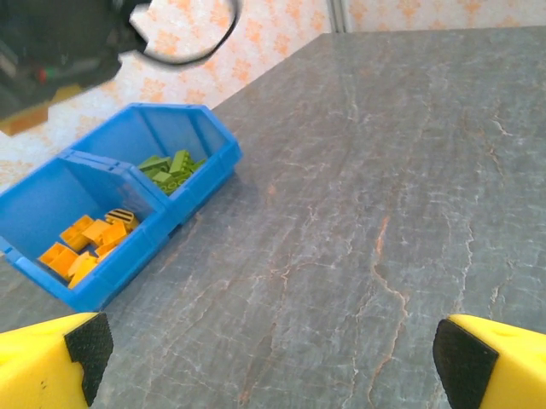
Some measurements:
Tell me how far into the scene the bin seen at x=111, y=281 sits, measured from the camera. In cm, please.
39 centimeters.

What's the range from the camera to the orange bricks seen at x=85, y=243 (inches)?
20 inches.

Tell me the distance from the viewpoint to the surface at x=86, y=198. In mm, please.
562 millimeters.

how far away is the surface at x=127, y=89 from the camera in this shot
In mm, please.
645 millimeters.

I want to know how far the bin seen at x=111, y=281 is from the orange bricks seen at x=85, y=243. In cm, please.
14 centimeters.

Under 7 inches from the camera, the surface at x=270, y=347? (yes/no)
No.

